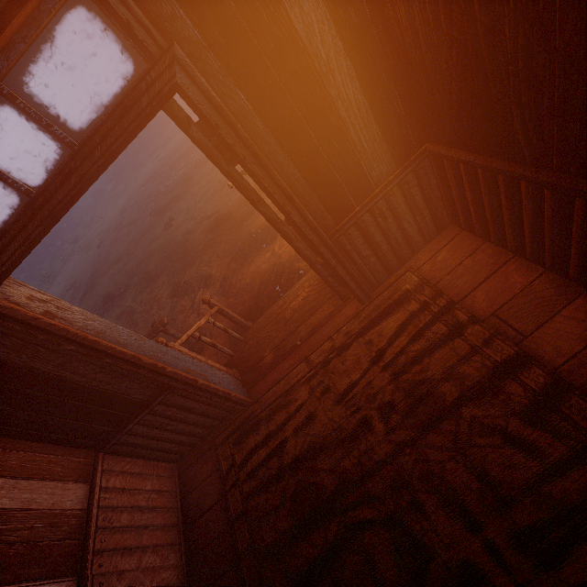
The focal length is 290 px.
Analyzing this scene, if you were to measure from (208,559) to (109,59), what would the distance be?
3632cm

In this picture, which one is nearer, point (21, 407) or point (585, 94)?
point (585, 94)

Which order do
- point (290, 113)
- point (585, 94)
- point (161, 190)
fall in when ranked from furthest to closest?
point (161, 190)
point (290, 113)
point (585, 94)

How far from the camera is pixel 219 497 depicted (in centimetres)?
268

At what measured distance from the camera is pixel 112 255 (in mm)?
13258

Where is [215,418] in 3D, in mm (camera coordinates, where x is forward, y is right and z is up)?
(3012, -805, -1285)

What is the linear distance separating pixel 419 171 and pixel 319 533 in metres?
2.75

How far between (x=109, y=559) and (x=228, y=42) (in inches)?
135

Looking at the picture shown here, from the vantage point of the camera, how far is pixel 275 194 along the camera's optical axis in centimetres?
188

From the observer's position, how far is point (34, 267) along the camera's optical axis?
2172 centimetres

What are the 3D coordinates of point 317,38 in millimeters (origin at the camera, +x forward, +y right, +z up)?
(1579, 131, 1374)

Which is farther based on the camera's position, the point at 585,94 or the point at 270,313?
the point at 270,313

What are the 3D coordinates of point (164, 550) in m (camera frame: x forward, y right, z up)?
(2.49, -1.09, -2.18)

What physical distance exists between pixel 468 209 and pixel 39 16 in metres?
2.74

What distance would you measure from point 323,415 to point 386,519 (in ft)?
2.66

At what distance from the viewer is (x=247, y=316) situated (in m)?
5.34

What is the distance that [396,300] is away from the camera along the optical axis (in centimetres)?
264

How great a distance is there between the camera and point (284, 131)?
1.78 metres

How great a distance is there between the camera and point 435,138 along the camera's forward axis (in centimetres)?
209

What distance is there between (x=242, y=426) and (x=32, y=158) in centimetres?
5715

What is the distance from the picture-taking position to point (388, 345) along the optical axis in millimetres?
2471

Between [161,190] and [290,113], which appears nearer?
[290,113]

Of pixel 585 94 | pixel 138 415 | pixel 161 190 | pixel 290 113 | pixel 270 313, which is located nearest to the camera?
pixel 585 94
